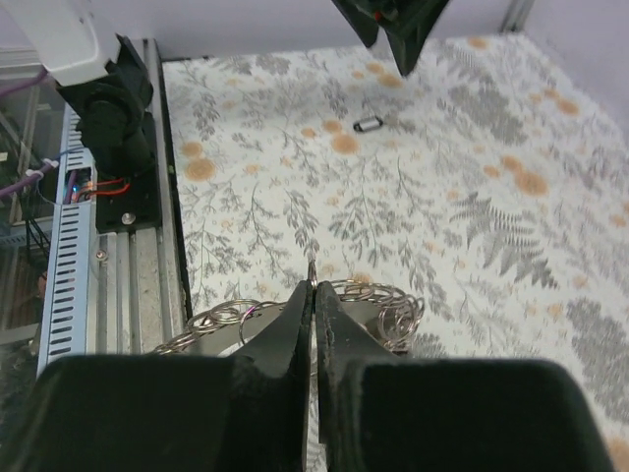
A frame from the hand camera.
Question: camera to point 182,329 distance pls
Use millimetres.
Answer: about 377 mm

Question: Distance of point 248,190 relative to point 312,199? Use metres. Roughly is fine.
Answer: about 0.08 m

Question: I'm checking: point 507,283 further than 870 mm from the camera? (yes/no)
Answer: no

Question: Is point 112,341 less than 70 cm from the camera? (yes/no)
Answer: yes

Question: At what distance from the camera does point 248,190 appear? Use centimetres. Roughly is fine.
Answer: about 48 cm

